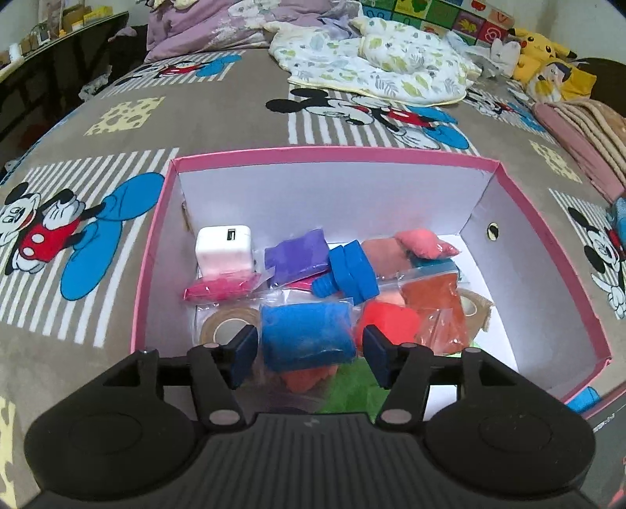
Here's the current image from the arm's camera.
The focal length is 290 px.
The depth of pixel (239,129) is 40.4 cm.
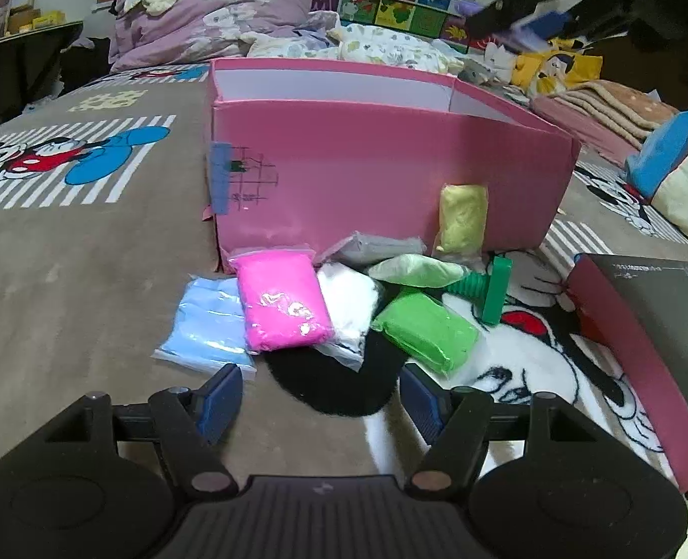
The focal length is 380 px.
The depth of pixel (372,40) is 87.8 cm.
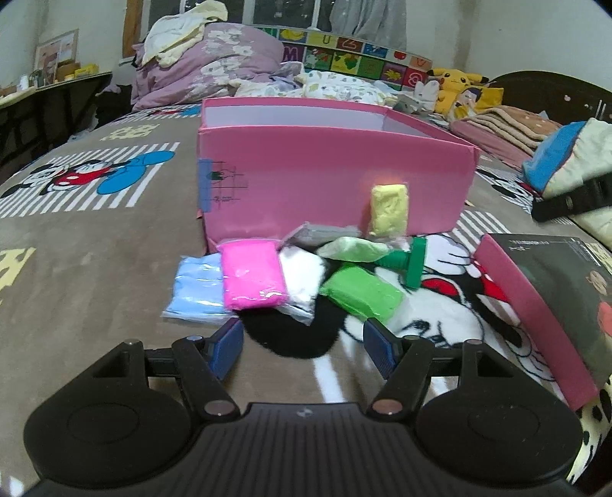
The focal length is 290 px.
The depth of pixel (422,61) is 147.4 cm.
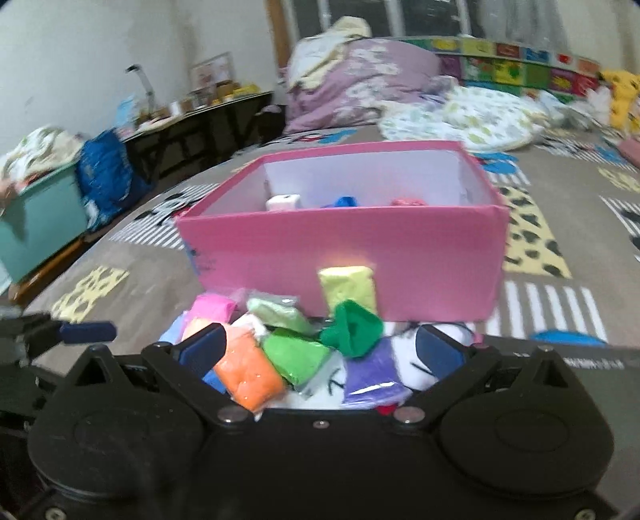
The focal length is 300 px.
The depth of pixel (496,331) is 21.6 cm.
